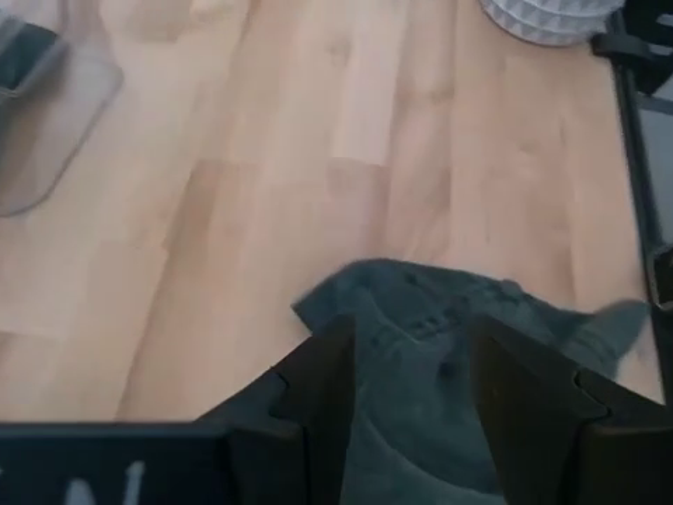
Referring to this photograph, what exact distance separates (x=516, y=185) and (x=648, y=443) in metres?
0.33

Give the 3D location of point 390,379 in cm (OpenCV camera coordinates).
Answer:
(2.8, 6.5, 22.9)

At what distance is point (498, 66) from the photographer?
1.298 feet

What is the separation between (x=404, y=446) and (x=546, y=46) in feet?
1.26

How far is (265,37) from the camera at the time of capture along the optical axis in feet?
1.28

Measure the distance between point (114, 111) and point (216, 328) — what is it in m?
0.18

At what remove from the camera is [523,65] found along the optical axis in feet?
1.31

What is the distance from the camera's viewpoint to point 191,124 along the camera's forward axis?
1.136 ft

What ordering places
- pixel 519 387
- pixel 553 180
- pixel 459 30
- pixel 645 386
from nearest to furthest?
pixel 519 387, pixel 645 386, pixel 553 180, pixel 459 30

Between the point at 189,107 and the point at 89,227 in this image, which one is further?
the point at 189,107

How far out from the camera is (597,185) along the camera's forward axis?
35.0 centimetres

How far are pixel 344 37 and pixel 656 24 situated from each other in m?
0.45

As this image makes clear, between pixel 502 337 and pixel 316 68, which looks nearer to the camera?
pixel 502 337

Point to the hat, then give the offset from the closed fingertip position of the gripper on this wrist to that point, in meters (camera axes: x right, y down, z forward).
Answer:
[446,351], offset (0.042, 0.034, 0.135)

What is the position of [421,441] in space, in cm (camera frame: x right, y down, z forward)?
(4.2, 9.3, 22.0)

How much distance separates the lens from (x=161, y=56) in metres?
0.37

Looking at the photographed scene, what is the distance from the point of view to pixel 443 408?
226 millimetres

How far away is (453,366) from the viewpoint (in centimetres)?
23.8
